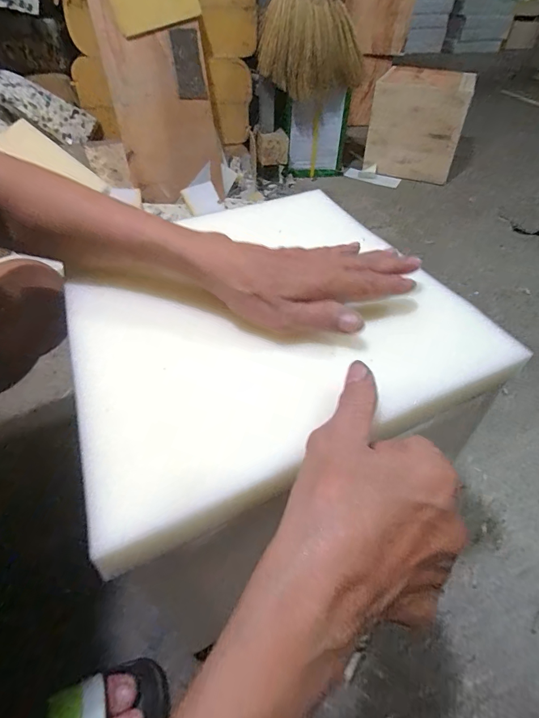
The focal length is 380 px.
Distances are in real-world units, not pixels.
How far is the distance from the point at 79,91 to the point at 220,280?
3.710ft

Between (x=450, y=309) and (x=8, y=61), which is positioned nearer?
(x=450, y=309)

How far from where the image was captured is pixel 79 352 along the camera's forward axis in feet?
0.94

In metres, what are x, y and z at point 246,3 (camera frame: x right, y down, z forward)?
(-0.061, -0.945, 0.874)

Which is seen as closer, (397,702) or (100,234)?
(100,234)

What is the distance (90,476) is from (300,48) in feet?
3.93

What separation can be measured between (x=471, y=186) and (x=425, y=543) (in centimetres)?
145.4

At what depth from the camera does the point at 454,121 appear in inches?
44.70

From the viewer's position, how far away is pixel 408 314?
316mm

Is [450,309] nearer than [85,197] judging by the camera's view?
No

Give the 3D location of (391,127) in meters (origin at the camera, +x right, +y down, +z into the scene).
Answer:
(0.433, -0.832, 1.229)

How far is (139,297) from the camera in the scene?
1.077ft

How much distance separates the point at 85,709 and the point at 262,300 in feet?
1.40

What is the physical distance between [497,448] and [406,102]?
1.12 meters

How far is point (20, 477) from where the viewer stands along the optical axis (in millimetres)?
615

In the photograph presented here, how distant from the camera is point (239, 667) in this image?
15.7cm

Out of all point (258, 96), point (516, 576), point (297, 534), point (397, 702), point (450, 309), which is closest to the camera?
point (297, 534)

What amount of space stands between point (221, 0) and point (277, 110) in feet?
1.03

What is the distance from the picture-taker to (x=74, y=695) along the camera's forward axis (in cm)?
42.4

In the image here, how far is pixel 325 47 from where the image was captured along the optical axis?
0.99 meters

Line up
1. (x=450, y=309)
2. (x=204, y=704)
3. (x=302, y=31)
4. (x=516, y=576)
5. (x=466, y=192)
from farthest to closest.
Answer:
1. (x=466, y=192)
2. (x=302, y=31)
3. (x=516, y=576)
4. (x=450, y=309)
5. (x=204, y=704)

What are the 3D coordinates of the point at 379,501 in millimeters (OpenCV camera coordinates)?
(50, 61, 184)

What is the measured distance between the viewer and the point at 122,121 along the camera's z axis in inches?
37.10
